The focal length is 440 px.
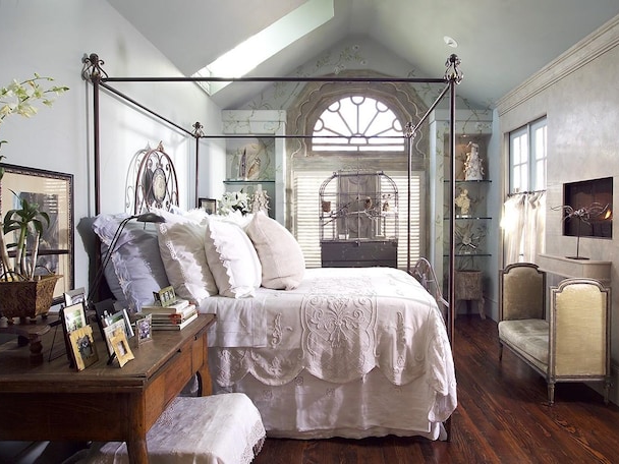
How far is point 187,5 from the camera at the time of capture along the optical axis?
2.98 meters

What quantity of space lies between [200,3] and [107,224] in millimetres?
1762

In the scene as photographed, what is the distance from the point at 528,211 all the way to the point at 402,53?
2.42 meters

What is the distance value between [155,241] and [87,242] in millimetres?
338

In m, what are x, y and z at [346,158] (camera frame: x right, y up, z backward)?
(0.47, 0.93, -5.51)

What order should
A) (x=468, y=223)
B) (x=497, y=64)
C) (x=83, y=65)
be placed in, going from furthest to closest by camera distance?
(x=468, y=223), (x=497, y=64), (x=83, y=65)

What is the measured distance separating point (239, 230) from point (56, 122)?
1.11m

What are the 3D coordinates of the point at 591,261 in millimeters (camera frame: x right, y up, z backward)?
(1942, -200, -2995)

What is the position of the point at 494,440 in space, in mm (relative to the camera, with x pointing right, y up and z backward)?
(1027, -1157, -2420)

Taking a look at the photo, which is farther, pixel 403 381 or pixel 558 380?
pixel 558 380

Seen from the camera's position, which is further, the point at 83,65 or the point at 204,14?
the point at 204,14

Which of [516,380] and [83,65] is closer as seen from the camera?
[83,65]

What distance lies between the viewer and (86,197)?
7.73ft

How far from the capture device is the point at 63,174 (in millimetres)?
2086

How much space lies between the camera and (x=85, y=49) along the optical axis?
2.32 metres

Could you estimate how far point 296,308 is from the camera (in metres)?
2.36

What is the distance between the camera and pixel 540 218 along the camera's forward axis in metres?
4.11

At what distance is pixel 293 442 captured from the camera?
242cm

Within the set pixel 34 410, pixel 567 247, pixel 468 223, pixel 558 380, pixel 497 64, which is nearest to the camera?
pixel 34 410

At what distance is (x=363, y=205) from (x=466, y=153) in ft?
4.62

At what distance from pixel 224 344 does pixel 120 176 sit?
1269mm

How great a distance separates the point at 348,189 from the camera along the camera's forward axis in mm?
5444

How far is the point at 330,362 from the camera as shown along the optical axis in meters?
2.35
